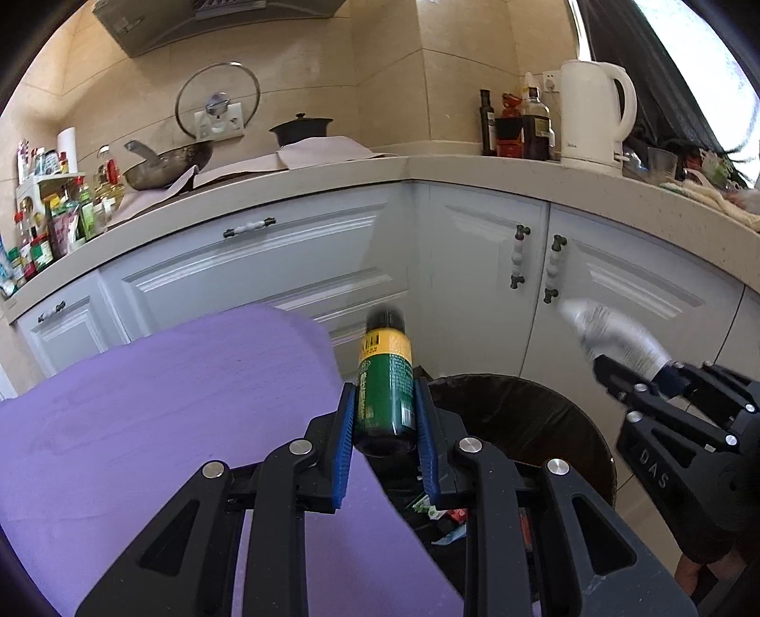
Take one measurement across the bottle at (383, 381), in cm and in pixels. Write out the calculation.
Physical span ~ 2.1 cm
Endpoints: (357, 381), (412, 381)
Span in the image = 412 - 357 = 55 px
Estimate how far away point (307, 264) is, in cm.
66.9
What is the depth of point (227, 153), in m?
0.860
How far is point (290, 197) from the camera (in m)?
0.572
